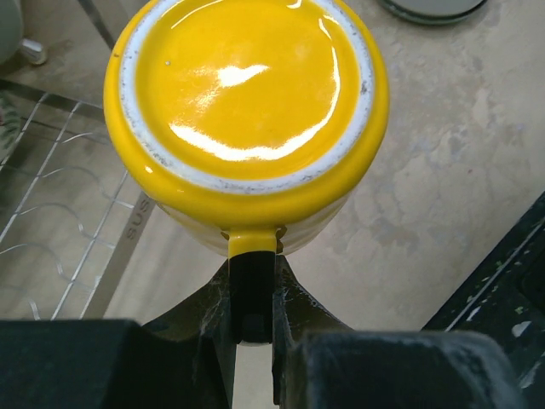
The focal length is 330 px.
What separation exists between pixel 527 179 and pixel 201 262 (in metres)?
0.345

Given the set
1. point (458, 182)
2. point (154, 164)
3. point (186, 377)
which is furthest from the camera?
point (458, 182)

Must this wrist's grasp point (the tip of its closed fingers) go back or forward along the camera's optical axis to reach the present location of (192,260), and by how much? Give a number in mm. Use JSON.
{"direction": "forward", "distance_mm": 176}

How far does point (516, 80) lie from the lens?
1.235ft

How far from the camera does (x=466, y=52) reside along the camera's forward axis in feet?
1.280

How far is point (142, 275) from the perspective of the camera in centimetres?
32.1

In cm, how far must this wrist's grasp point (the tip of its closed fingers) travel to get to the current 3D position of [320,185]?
7.4

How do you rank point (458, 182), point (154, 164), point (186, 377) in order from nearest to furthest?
point (186, 377), point (154, 164), point (458, 182)

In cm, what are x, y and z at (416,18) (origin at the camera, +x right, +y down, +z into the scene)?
(16.6, -22.3, 38.7)

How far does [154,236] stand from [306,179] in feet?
0.932

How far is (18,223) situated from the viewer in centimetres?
34.1

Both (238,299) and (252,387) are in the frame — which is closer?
(238,299)

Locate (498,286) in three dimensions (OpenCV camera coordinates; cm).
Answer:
(20.7, 7.4, 30.5)

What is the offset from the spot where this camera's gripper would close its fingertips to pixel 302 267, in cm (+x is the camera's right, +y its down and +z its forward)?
(3.3, 3.3, 17.1)

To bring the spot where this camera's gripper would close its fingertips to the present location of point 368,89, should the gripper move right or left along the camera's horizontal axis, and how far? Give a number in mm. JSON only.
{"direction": "right", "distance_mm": 33}

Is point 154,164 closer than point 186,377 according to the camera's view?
No

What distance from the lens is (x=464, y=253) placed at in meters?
0.319

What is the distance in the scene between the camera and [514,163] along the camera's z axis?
1.134ft

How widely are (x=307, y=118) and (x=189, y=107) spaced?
32 millimetres

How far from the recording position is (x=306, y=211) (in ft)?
0.281

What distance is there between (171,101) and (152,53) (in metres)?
0.016

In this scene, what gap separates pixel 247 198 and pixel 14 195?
1.251ft

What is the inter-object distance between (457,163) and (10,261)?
0.470 metres

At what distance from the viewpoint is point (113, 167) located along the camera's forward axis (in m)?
0.358

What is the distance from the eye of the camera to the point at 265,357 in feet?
0.969

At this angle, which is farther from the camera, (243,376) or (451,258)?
(451,258)

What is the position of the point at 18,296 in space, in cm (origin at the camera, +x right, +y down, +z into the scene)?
(-25.1, 8.6, 31.8)
